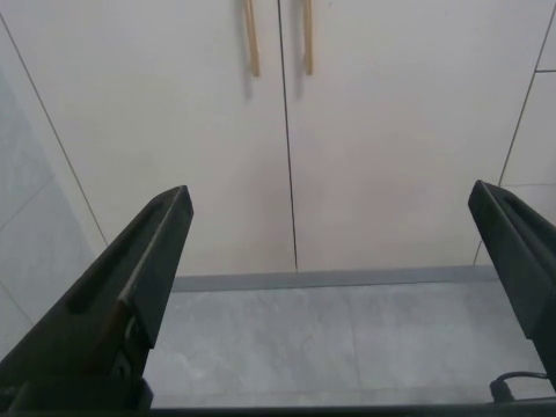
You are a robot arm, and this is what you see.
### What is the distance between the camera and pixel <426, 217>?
About 747 millimetres.

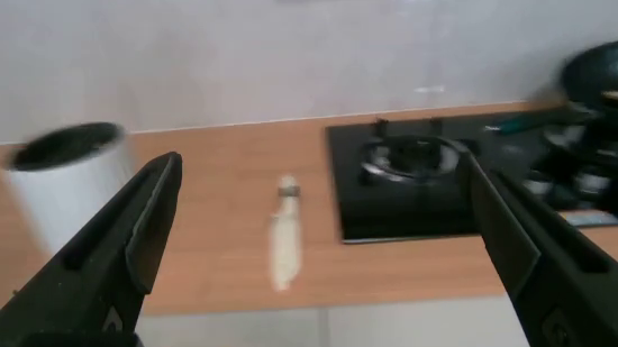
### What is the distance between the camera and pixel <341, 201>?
About 619 millimetres.

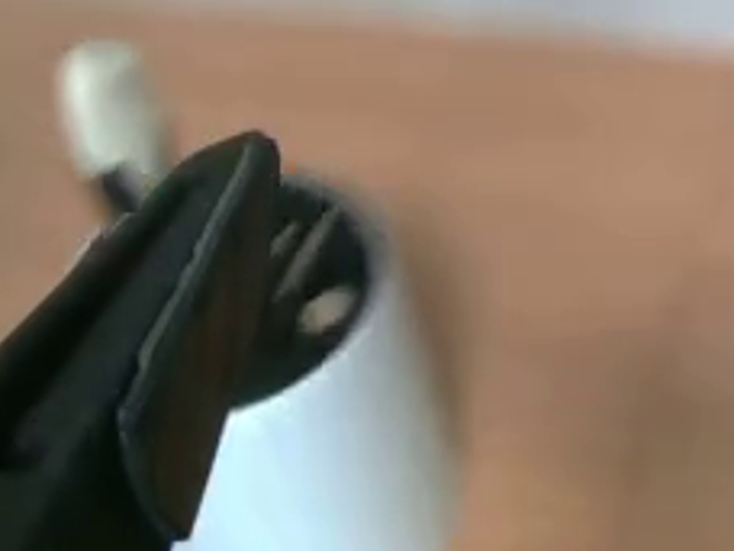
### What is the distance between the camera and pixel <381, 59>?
About 840 millimetres.

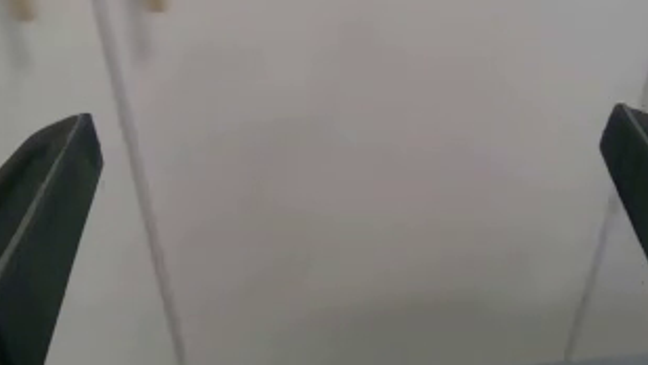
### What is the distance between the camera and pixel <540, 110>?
About 511 millimetres.

